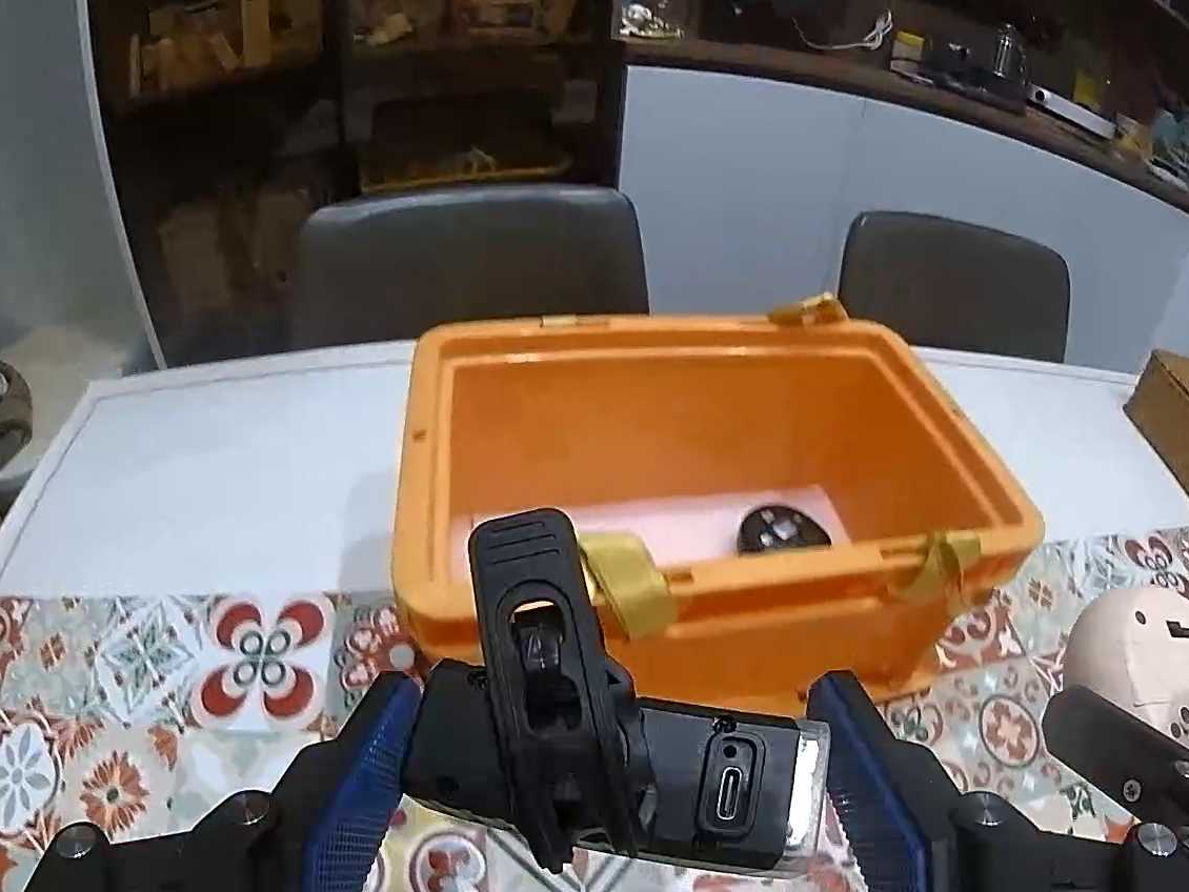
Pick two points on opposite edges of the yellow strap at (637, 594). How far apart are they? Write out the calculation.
Actual span ≈ 4.1 cm
Opposite edges: (600, 533), (660, 631)
Span in the image = √((660 - 600)² + (631 - 533)²) = 115 px
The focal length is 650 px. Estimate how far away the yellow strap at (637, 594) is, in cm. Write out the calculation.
Depth = focal length × actual span / span in the image = 650 × 4.1 / 115 = 23.2 cm
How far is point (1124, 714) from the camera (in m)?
0.111
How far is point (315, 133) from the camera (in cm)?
102.7
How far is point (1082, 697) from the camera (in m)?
0.123
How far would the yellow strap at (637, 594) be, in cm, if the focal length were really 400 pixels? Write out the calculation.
Depth = focal length × actual span / span in the image = 400 × 4.1 / 115 = 14.3 cm
